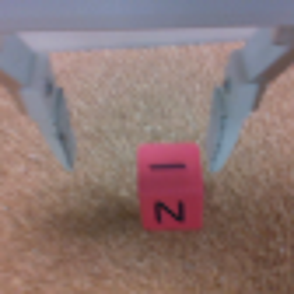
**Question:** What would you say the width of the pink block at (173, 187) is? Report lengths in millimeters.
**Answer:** about 34mm

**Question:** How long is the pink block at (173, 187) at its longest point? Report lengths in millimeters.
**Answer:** about 48mm

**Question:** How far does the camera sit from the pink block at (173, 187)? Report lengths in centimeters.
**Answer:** about 19.7cm

